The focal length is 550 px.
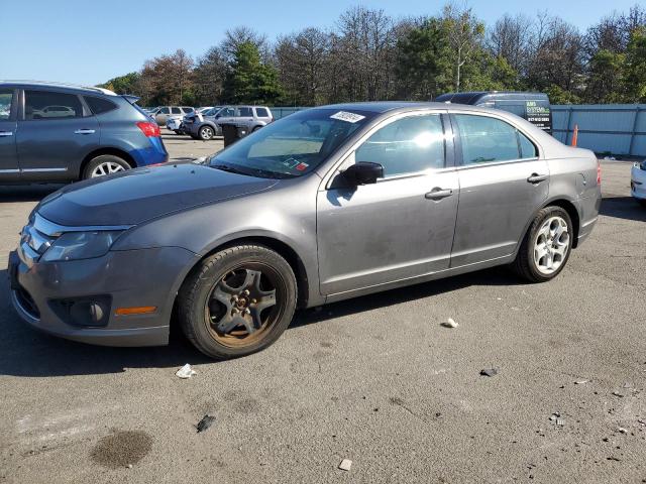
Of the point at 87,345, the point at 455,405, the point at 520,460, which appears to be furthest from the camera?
the point at 87,345

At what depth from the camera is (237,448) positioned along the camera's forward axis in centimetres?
263

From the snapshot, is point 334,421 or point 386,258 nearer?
point 334,421

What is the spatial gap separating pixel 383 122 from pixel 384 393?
198cm

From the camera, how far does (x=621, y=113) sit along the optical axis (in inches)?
837

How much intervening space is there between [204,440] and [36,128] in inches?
270

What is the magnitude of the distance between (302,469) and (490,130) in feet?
10.8

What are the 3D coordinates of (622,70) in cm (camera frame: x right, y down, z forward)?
(1735, -998, 3167)

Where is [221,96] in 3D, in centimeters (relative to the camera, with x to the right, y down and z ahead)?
(-1173, -1687, 6319)

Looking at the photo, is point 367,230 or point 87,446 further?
point 367,230

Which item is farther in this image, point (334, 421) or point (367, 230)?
point (367, 230)

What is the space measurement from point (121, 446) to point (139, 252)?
3.39 ft

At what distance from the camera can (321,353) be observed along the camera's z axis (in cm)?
365

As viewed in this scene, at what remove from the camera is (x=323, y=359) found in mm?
3568

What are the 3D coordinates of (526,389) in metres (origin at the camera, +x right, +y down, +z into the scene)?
(1.21, 0.88, 3.25)

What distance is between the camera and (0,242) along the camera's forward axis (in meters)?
6.12

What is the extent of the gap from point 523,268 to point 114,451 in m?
3.77

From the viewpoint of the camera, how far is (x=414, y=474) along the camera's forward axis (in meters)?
2.48

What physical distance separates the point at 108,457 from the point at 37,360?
3.88ft

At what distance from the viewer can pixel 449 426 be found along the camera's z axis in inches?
113

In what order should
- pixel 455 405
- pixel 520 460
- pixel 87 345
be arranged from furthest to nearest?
pixel 87 345 → pixel 455 405 → pixel 520 460

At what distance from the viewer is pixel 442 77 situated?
38.7m

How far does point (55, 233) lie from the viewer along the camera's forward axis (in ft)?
10.5
